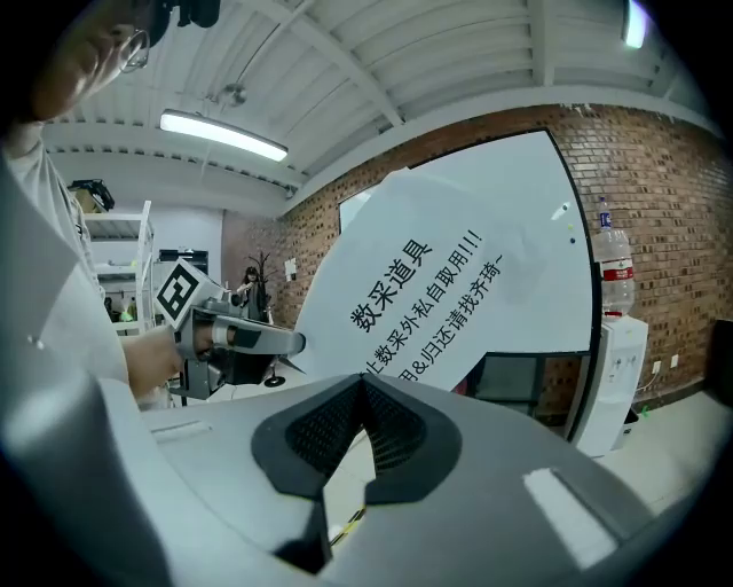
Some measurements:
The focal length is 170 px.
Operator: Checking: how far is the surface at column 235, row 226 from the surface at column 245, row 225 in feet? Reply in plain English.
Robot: roughly 1.4 feet
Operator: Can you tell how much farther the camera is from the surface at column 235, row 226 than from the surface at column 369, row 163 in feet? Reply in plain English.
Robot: It's 7.0 feet farther away.
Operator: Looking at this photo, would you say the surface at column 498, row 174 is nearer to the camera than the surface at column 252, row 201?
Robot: Yes.
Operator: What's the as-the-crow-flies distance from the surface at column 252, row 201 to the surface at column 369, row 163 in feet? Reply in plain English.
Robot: Approximately 5.8 feet.
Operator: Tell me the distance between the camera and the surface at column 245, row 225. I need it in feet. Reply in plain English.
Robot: Its depth is about 11.8 feet.
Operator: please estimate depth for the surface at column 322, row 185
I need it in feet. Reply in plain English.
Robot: The camera is 6.5 feet from the surface at column 322, row 185.
